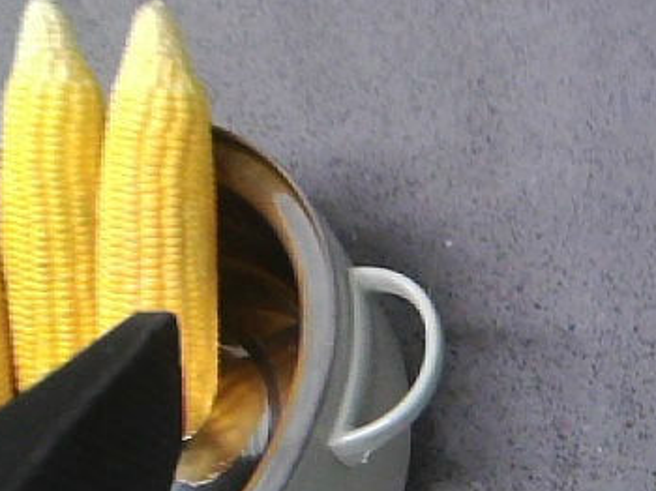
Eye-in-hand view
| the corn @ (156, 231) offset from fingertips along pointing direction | 235 mm |
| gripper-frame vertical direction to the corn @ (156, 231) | Down |
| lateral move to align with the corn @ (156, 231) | Left: 120 mm |
